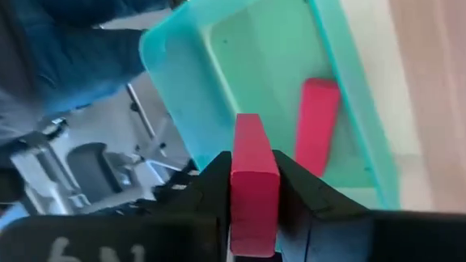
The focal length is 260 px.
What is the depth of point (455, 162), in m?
0.162
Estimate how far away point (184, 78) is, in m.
0.209
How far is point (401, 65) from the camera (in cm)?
15.7
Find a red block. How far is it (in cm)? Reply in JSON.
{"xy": [252, 183], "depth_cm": 7.5}
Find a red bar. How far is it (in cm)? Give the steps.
Position in the image: (318, 133)
Edges: (296, 123), (333, 130)
Size in pixels = √((333 - 296)² + (130 - 123)²) = 38 px
True size ≈ 2.6 cm
Distance = focal length · true size / size in pixels = 260 · 2.6 / 38 = 17.8 cm
